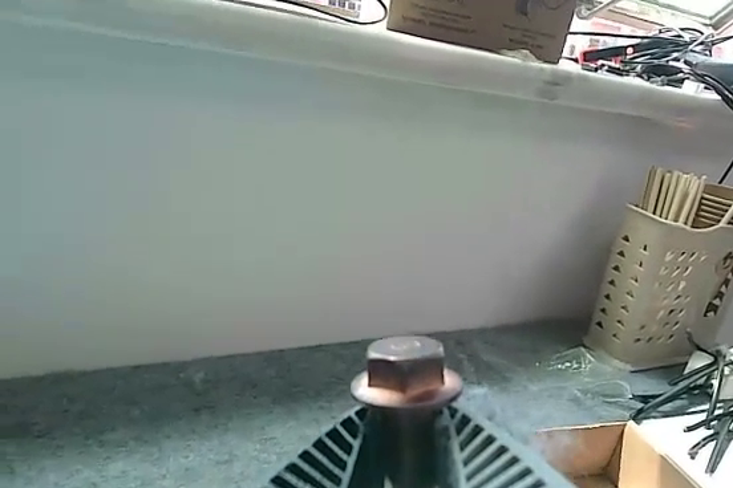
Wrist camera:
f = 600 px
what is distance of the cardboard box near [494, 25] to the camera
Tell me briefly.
The camera is 51.6 centimetres from the cardboard box near [494, 25].
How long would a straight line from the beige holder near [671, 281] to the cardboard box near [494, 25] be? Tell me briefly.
The distance is about 29.9 centimetres.
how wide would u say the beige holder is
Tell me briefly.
About 14.6 centimetres, judging by the image.
